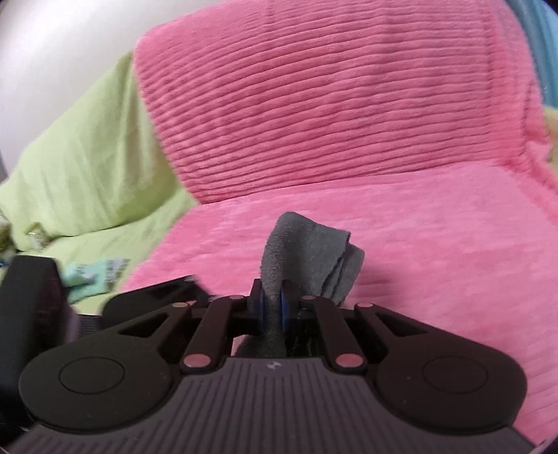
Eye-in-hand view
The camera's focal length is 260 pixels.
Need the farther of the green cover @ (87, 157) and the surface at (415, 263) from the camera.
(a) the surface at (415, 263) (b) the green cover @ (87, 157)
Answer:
(b)
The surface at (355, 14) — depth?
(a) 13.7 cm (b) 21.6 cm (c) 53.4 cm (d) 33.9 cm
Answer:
(d)
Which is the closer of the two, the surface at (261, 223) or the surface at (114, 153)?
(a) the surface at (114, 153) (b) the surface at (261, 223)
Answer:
(b)
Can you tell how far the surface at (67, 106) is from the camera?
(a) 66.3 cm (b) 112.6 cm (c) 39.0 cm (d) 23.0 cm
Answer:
(a)
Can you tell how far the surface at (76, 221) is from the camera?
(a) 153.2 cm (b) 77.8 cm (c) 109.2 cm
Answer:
(b)
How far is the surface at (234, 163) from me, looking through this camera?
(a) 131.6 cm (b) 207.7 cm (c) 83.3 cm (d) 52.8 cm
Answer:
(d)
